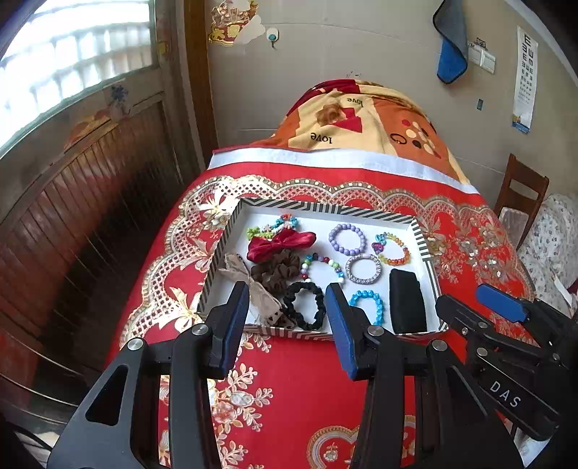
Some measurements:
Which sits closer to the camera, the red bow at (280, 244) or the black pouch at (407, 306), in this frame? Format: JSON -> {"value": "black pouch"}
Which sits closer to the camera, the spot at pixel (338, 407) or the spot at pixel (289, 175), in this frame? Format: JSON -> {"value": "spot at pixel (338, 407)"}
Which sits closer to the camera, the orange blanket at (361, 119) or the brown scrunchie at (276, 271), in this frame? Format: JSON -> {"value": "brown scrunchie"}
